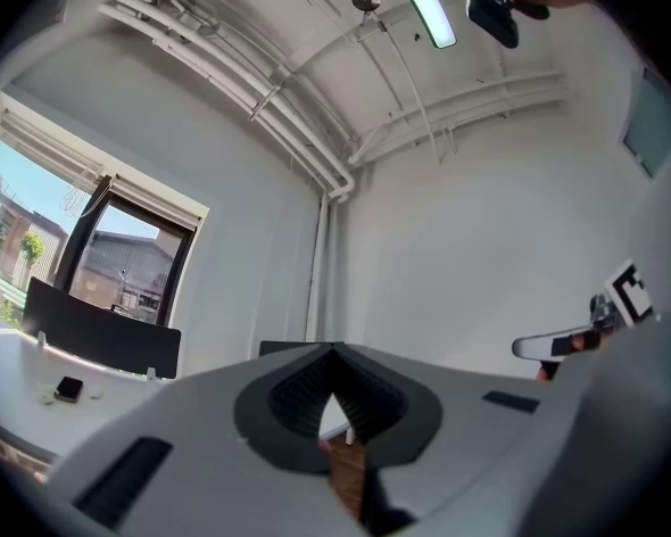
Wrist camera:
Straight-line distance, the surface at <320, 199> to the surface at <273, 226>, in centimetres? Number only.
87.7
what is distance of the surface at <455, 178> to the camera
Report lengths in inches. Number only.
60.8
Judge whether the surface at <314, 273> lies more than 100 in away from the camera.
no
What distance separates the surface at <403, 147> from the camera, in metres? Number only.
2.064
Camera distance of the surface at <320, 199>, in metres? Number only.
2.032
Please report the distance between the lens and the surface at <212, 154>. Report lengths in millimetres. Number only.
969
